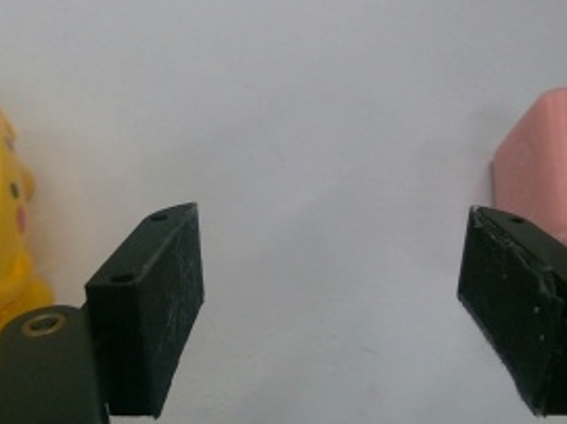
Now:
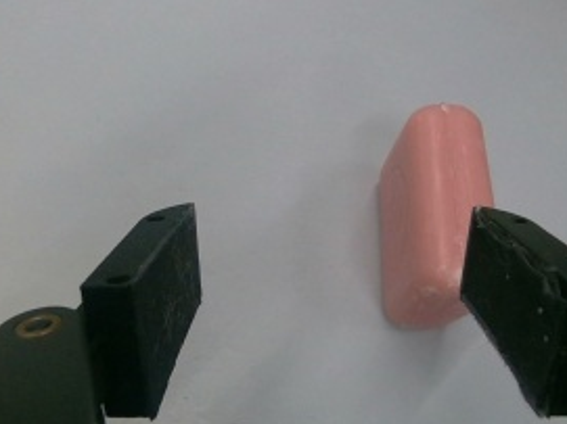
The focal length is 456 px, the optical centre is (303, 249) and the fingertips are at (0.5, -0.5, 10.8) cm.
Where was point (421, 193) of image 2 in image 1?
[551, 158]
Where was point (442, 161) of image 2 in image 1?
out of view
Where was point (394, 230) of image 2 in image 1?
[514, 196]
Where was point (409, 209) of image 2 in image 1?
[537, 173]
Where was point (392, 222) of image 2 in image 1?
[512, 189]
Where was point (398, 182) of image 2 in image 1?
[524, 153]
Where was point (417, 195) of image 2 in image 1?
[547, 160]
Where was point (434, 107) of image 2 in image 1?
[563, 90]
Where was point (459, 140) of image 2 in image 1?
out of view
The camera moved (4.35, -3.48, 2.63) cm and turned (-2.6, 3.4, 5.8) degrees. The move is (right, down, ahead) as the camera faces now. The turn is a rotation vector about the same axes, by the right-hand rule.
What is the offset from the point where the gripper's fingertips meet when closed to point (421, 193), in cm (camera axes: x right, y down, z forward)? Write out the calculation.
Match in image 1: (551, 158)
Lens distortion: small
Without the rotation = (551, 158) rotated by (2.6, -3.4, -5.8) degrees = (508, 116)
Shift in x = 508 - 421 = 87 px
Pixels from centre = 508 - 303 = 205 px
Depth = (focal length * move right - pixels from centre * move ahead) / shift = (456 * 4.35 - 205 * 2.63) / 87 = (1983.6 - 539.15) / 87 = 1444.45 / 87 = 16.6 cm
Right of the camera = (x - centre x) * depth / focal length = (421 - 303) * 16.6 / 456 = 4.3 cm
Down from the camera = (y - centre y) * depth / focal length = (193 - 249) * 16.6 / 456 = -2.0 cm
From the fingertips = (right, down, depth) - fingertips = (4.3, -2.0, 16.6) - (0.5, -0.5, 10.8) = (3.8, -1.5, 5.8) cm
Would closing now pinch that exact spot? no
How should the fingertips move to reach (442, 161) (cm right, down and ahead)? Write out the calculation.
Match in image 1: out of view, so can't triangulate
Estimated depth ≈ 16.1 cm
Right of the camera = (x - centre x) * depth / focal length = (442 - 303) * 16.1 / 456 = 4.9 cm
Down from the camera = (y - centre y) * depth / focal length = (161 - 249) * 16.1 / 456 = -3.1 cm
From the fingertips = (right, down, depth) - fingertips = (4.9, -3.1, 16.1) - (0.5, -0.5, 10.8) = (4.4, -2.6, 5.3) cm
Would closing now pinch that exact spot? no
